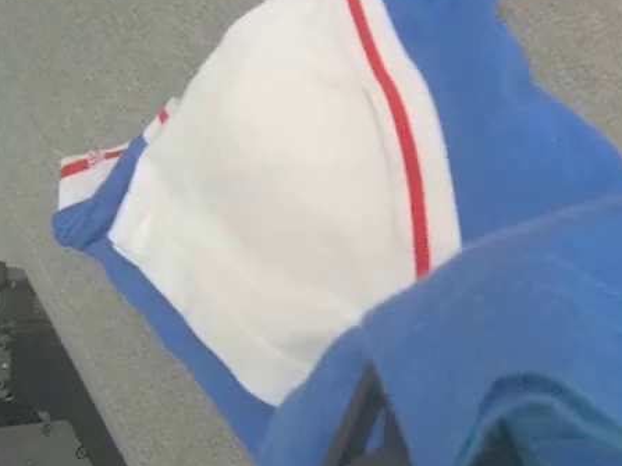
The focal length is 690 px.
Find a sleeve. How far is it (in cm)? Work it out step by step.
Position in the image: (256, 205)
Endpoints: (124, 293), (510, 30)
Apparent size = sqrt((510 - 124)**2 + (293 - 30)**2) = 467 px
Real size ~ 16.3 cm
Distance from the camera = focal length * real size / apparent size = 690 * 16.3 / 467 = 24.1 cm
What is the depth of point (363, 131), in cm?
22.1
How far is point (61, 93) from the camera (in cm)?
28.9
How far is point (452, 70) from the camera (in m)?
0.222
